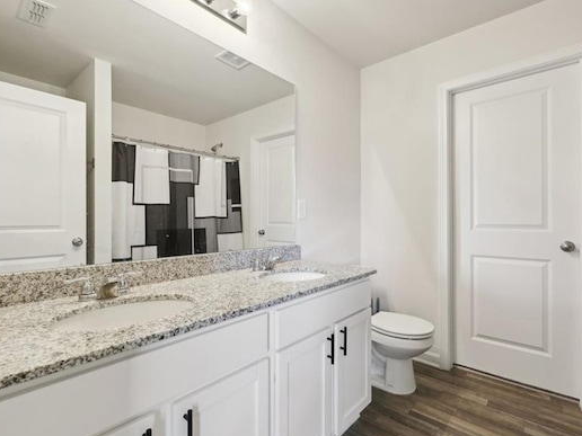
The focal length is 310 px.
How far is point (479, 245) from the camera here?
7.03ft

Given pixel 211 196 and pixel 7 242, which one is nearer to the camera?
pixel 7 242

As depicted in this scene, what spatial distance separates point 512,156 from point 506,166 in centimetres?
7

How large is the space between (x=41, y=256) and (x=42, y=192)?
0.74 ft

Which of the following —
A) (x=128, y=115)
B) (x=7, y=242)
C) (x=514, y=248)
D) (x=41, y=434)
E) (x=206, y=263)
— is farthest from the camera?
(x=514, y=248)

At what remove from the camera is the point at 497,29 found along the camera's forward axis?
2014 millimetres

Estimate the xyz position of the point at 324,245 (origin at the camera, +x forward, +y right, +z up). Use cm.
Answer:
(226, 25, -20)

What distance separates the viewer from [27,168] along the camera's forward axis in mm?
1036

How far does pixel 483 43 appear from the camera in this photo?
2.07 m

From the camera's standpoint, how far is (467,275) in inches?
86.3

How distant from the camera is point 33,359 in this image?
0.63 m

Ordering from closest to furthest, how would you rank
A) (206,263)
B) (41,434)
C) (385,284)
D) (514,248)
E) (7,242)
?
(41,434), (7,242), (206,263), (514,248), (385,284)

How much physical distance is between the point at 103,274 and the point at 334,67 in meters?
2.12

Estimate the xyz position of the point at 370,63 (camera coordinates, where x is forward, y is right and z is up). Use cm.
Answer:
(257, 67, 129)

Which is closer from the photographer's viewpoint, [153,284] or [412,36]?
[153,284]

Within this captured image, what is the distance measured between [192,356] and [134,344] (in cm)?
19

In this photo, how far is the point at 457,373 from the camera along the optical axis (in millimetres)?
2143

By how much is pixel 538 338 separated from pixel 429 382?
29.2 inches

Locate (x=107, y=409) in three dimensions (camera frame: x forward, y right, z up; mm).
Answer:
(707, -422, -442)

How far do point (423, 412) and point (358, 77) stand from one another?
2.51 metres

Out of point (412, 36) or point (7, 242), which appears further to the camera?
point (412, 36)

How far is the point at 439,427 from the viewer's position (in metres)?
1.59

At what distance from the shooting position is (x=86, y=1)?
1197mm
